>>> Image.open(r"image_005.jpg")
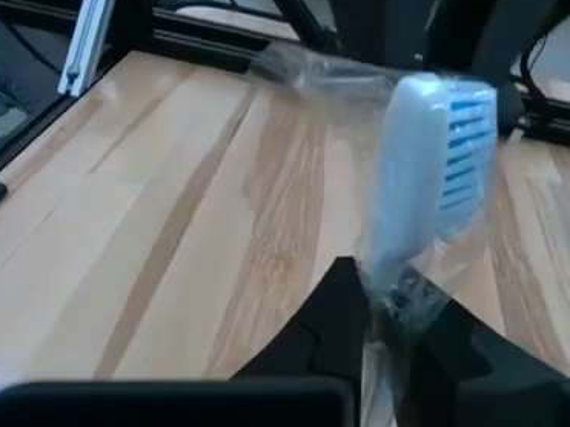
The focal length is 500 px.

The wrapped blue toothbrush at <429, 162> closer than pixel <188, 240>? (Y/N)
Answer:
Y.
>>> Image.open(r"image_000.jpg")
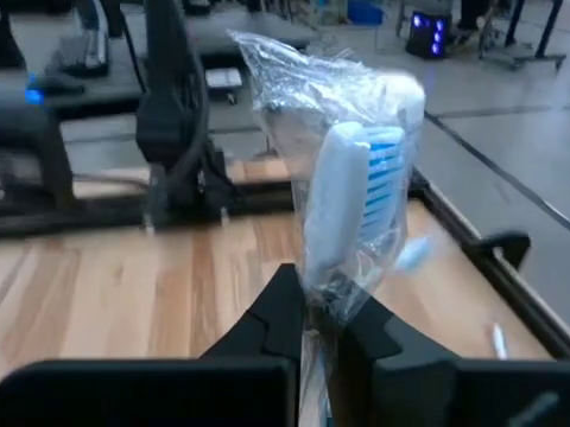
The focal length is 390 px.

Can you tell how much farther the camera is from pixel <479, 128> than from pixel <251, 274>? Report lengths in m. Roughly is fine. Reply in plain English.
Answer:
Along the optical axis, pixel <479, 128> is offset behind pixel <251, 274> by 2.63 meters.
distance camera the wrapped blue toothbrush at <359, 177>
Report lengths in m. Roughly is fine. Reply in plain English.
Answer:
The z-distance from the camera to the wrapped blue toothbrush at <359, 177> is 0.08 meters.
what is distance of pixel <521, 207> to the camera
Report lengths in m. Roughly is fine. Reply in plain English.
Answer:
The distance between the lens and pixel <521, 207> is 2.19 meters.
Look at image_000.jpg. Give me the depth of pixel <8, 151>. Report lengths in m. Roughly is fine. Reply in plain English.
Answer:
The distance from the camera to pixel <8, 151> is 0.16 meters.
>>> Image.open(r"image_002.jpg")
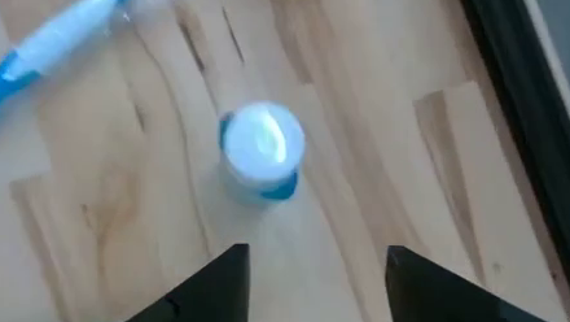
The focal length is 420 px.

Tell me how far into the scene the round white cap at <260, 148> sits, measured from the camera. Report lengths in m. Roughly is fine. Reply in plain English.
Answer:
The round white cap at <260, 148> sits 0.12 meters from the camera.
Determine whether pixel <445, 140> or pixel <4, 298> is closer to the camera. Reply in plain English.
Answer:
Pixel <445, 140> and pixel <4, 298> differ in depth, and the closer of them is pixel <4, 298>.
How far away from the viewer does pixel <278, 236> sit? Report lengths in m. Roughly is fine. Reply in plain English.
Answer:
Pixel <278, 236> lies at roughly 0.20 meters from the camera.
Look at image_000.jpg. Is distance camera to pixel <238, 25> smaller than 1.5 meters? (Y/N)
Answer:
Y.
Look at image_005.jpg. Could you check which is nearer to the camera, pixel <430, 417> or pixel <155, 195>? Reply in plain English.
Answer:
The nearer to the camera, of pixel <430, 417> and pixel <155, 195>, is pixel <430, 417>.
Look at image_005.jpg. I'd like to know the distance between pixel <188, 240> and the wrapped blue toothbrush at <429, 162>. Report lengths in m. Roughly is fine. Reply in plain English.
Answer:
Pixel <188, 240> and the wrapped blue toothbrush at <429, 162> are 0.28 meters apart.
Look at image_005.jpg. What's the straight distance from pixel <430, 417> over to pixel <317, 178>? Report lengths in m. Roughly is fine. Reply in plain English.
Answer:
The actual distance between pixel <430, 417> and pixel <317, 178> is close to 0.35 meters.
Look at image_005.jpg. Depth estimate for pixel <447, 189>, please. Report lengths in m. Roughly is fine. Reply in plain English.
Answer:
The estimated depth of pixel <447, 189> from the camera is 0.08 meters.
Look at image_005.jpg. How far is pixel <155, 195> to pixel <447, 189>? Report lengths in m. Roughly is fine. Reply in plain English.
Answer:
The direct distance between pixel <155, 195> and pixel <447, 189> works out to 0.32 meters.
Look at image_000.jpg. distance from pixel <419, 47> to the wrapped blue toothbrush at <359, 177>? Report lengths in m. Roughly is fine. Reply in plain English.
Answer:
The wrapped blue toothbrush at <359, 177> lies at a distance from pixel <419, 47> of about 5.24 meters.
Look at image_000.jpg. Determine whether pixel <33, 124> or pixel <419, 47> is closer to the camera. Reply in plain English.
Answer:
Out of pixel <33, 124> and pixel <419, 47>, closest to the camera is pixel <33, 124>.
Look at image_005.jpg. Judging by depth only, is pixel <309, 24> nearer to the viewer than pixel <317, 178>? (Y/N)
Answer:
N.
